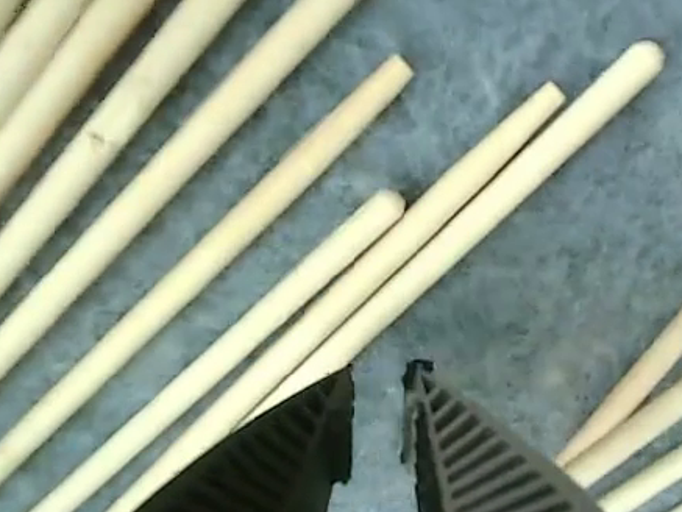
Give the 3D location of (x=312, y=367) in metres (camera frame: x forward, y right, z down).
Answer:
(0.130, -0.005, 0.021)

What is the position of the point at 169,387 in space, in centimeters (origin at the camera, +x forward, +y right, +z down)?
(12.7, -3.1, 2.4)

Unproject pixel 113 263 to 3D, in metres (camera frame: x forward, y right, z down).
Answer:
(0.116, -0.037, 0.001)

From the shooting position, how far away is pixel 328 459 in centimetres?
11.3

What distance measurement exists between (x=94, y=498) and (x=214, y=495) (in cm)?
6.0

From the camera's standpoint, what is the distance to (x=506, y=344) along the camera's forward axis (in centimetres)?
13.2

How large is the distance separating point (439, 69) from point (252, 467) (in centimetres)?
6.4

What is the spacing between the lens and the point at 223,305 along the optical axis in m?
0.122

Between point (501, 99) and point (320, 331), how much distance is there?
2.00 inches

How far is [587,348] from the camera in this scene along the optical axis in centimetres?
13.4

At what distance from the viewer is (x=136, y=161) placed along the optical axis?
10.9 cm

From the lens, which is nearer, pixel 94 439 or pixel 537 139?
pixel 537 139

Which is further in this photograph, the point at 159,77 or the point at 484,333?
the point at 484,333

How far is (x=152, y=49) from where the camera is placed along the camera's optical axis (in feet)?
0.322

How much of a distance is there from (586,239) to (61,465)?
10.6cm

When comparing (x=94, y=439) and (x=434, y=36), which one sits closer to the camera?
(x=434, y=36)

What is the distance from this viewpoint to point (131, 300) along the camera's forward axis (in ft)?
0.395

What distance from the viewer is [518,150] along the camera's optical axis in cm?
11.2

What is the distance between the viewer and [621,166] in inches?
4.54

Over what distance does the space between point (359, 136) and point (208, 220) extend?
1.10 inches

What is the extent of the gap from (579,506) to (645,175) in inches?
2.25
